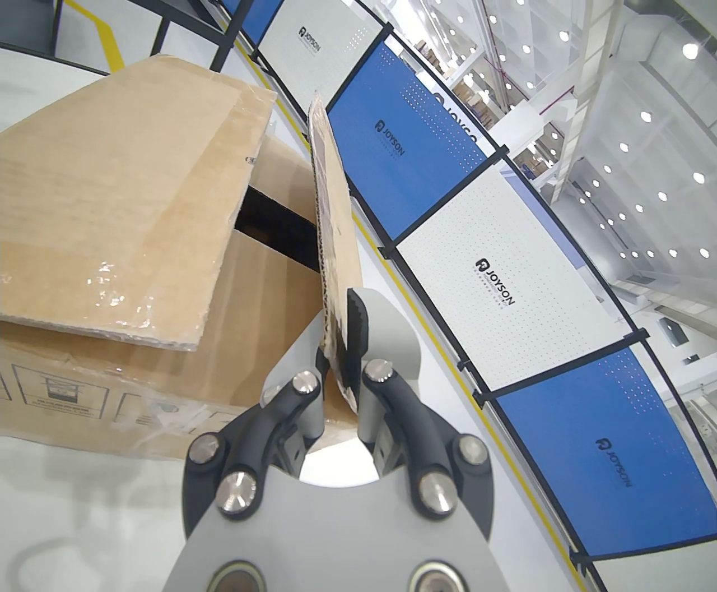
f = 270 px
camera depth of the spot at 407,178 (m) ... 2.23
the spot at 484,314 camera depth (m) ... 2.09
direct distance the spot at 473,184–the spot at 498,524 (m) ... 2.19
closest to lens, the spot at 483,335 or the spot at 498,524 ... spot at 498,524
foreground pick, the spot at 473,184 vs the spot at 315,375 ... spot at 315,375
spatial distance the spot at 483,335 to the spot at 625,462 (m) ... 1.20
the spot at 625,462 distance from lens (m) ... 1.64
